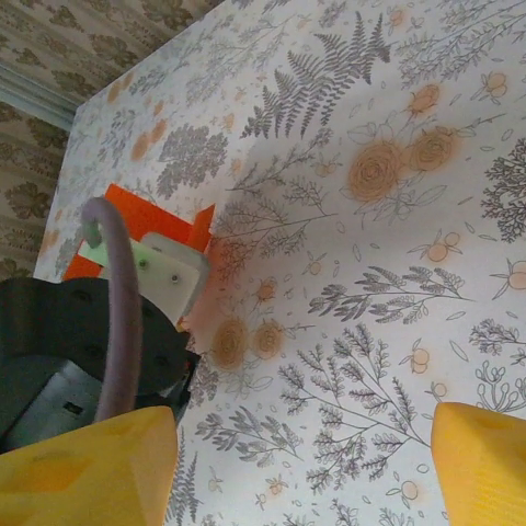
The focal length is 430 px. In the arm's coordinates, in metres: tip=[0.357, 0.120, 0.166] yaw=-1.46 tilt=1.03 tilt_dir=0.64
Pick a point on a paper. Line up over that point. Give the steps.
Paper: at (137, 217)
Where the gripper would land: (508, 428)
Offset right in the picture ≈ -0.240 m
Offset up in the picture ≈ 0.171 m
Picture right, in the arm's axes = (cos(yaw), sin(yaw)) = (cos(-1.46), sin(-1.46)) = (0.111, -0.994)
Picture up, in the arm's axes = (-sin(yaw), cos(yaw)) = (0.994, 0.111)
Move = offset right × picture right + offset up × picture up = -0.240 × (0.111, -0.994) + 0.171 × (0.994, 0.111) = (0.143, 0.258) m
Goal = tip + move = (0.357, 0.120) + (0.143, 0.258) = (0.500, 0.378) m
Length of the move = √(0.143² + 0.258²) = 0.295 m
Already lined up (within 0.02 m)? 0.295 ≥ 0.02, so no
